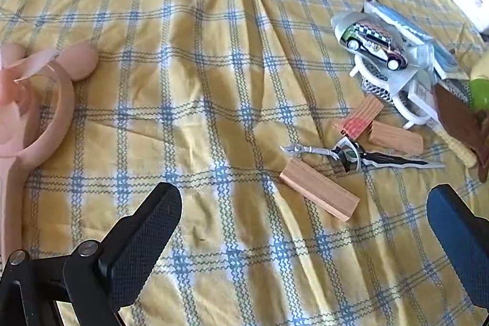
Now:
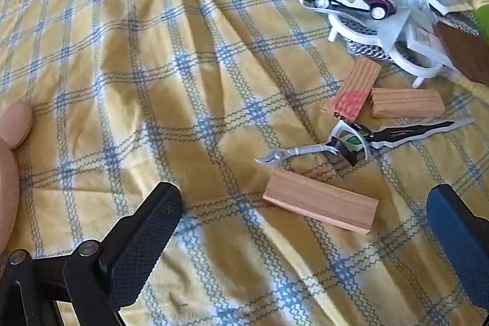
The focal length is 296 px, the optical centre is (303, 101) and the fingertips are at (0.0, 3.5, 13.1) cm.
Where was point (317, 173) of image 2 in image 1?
[321, 169]
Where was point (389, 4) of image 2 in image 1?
[403, 60]
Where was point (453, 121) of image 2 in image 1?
[427, 162]
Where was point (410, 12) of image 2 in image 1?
[417, 70]
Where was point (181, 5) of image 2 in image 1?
[242, 11]
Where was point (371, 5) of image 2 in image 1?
[389, 57]
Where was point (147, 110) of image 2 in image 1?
[205, 87]
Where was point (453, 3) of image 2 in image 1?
[454, 71]
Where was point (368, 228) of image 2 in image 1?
[349, 217]
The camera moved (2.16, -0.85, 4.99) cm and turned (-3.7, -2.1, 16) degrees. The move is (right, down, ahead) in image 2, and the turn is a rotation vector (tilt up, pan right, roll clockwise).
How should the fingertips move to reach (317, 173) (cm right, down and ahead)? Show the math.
Same point in image 1: (321, 169)
Lens distortion: small
Without the rotation = (321, 169) rotated by (3.7, 2.1, -16) degrees = (347, 141)
Shift in y = 141 − 173 = -32 px
Pixels from centre = 141 − 101 = 40 px
Depth = (focal length × move down − pixels from centre × move ahead) ÷ shift = (296 × (-0.85) − 40 × 4.99) ÷ (-32) = (-251.6 − 199.6) ÷ (-32) = -451.2 ÷ (-32) = 14.1 cm
Right of the camera = (x − centre x) × depth ÷ focal length = (317 − 303) × 14.1 ÷ 296 = 0.7 cm
Down from the camera = (y − centre y) × depth ÷ focal length = (173 − 101) × 14.1 ÷ 296 = 3.4 cm
From the fingertips = (right, down, depth) − fingertips = (0.7, 3.4, 14.1) − (0.0, 3.5, 13.1) = (0.7, -0.1, 1.0) cm
Between the fingers? maybe
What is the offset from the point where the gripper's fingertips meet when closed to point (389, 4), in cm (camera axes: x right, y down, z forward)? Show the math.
Same point in image 1: (403, 60)
Lens distortion: small
Without the rotation = (403, 60) rotated by (3.7, 2.1, -16) degrees = (398, 12)
Shift in x = 398 − 389 = 9 px, too small to triangulate
Depth ≈ 18.2 cm
Right of the camera ≈ 5.7 cm
Down from the camera ≈ -6.4 cm
From the fingertips = (right, down, depth) − fingertips = (5.7, -6.4, 18.2) − (0.0, 3.5, 13.1) = (5.7, -9.9, 5.1) cm
Between the fingers? no
